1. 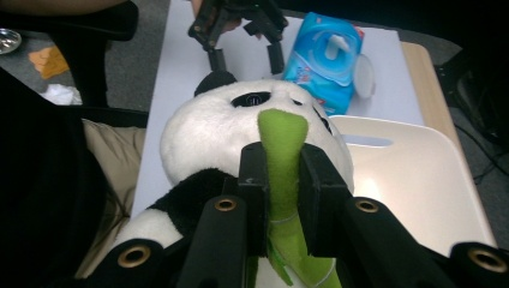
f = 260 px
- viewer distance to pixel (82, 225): 399 mm
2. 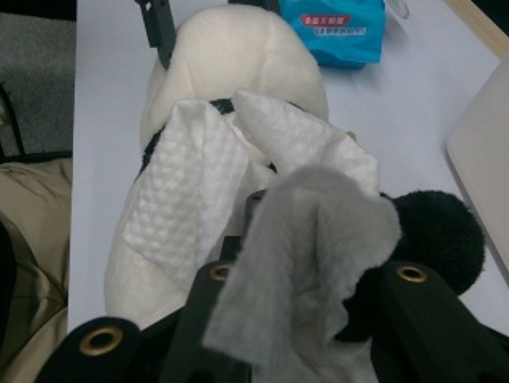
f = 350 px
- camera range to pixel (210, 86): 170 mm
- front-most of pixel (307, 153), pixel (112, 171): Pixel (307, 153)
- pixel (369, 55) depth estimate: 353 mm
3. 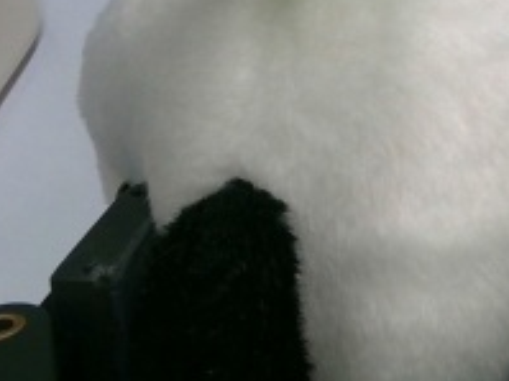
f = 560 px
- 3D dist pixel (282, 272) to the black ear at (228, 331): 10 mm
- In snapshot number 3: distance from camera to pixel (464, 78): 67 mm
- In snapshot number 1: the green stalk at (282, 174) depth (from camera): 96 mm
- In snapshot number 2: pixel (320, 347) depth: 78 mm
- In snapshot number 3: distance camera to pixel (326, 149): 69 mm
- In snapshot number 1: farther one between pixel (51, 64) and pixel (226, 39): Pixel (51, 64)
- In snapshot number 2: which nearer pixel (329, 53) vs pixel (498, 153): Pixel (498, 153)
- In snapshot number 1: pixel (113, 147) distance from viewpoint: 475 mm
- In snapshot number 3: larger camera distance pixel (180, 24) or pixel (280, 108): Pixel (180, 24)
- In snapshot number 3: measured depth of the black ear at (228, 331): 69 mm
